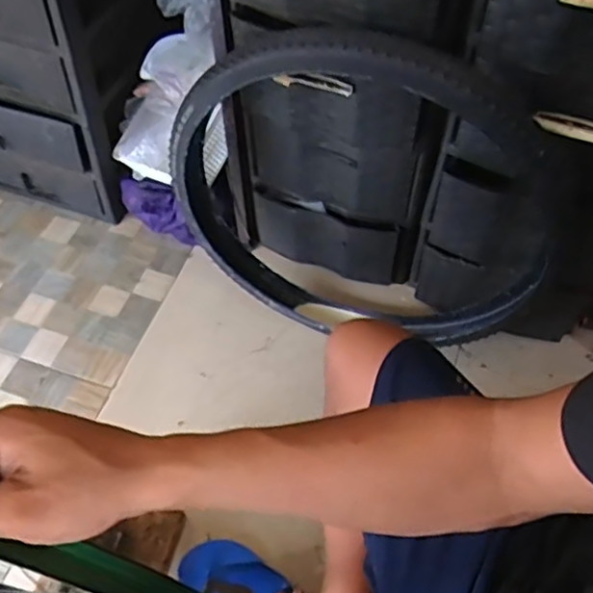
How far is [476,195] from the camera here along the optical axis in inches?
38.98

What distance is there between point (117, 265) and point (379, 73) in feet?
2.610

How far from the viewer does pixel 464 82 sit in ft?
2.583

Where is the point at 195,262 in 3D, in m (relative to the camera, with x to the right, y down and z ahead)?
(-0.215, -0.075, 1.400)

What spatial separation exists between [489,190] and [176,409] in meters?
0.700

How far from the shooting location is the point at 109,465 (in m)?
0.365

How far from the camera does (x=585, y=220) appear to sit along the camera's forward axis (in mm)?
944

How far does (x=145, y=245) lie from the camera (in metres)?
1.441

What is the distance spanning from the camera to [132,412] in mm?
1234

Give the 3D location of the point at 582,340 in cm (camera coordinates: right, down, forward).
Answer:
(58.7, 8.9, 131.0)

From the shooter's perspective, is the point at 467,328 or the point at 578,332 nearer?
the point at 467,328

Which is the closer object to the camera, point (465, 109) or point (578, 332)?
point (465, 109)

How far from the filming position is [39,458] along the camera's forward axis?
1.170ft

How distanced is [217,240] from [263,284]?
0.438ft

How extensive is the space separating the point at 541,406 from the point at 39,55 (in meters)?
1.087

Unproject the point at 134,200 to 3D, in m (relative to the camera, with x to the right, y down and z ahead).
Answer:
(-0.336, -0.200, 1.350)

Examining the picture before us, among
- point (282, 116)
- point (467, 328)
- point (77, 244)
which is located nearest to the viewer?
point (282, 116)

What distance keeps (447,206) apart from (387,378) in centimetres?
42.0

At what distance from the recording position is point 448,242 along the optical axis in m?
1.125

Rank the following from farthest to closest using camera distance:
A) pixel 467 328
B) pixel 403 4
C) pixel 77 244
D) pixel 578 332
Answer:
pixel 77 244 > pixel 578 332 > pixel 467 328 > pixel 403 4

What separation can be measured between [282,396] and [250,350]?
0.357ft

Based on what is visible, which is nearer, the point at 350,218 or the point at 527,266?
the point at 527,266

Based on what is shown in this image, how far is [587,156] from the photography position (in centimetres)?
84.3
